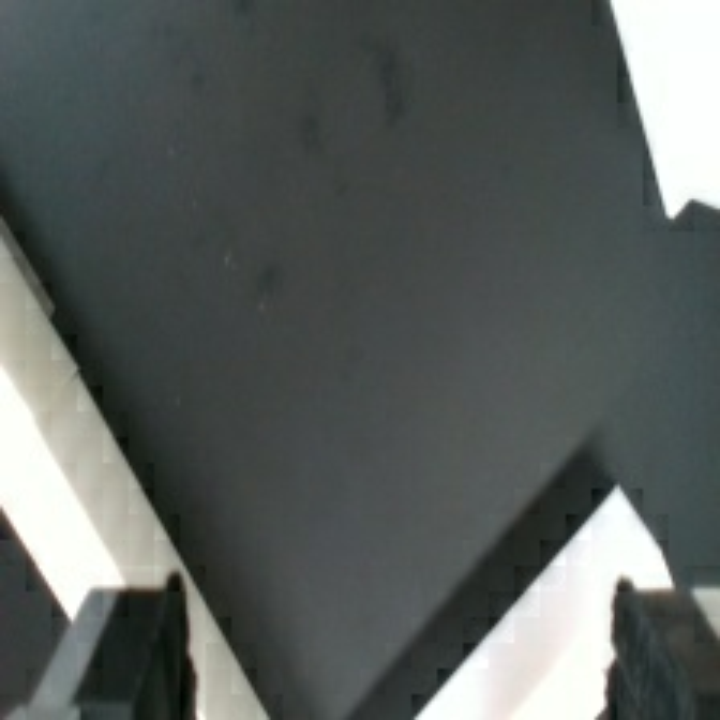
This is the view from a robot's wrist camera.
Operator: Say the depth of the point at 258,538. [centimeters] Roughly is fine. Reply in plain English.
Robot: In camera coordinates, the point at 258,538 has a depth of 20 cm.
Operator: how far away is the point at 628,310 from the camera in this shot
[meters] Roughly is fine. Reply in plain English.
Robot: The range from the camera to the point at 628,310 is 0.20 m.
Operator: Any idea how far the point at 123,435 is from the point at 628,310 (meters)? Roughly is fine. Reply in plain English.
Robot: The real-world distance between the point at 123,435 and the point at 628,310 is approximately 0.20 m.
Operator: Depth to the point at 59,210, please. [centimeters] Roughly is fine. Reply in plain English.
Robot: In this image, the depth of the point at 59,210 is roughly 18 cm.
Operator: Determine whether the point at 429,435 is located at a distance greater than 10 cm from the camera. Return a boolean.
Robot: true
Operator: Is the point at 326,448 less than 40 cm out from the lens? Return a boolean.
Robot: true
